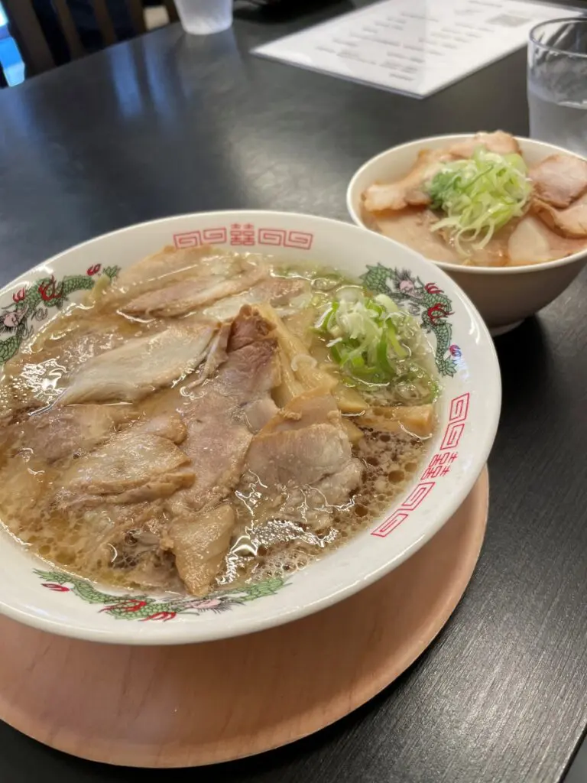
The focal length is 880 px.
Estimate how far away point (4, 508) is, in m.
0.32
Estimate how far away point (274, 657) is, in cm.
30.4
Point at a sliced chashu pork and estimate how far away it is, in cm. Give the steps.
Location: (227, 414)
Endpoints: (192, 511), (260, 316)
Apparent span = √((260 − 192)² + (511 − 316)²) = 207 px
Real span ≈ 8.0 cm
Depth = focal length × real span ÷ apparent span = 880 × 8.0 ÷ 207 = 34.0 cm
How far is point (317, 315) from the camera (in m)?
0.39
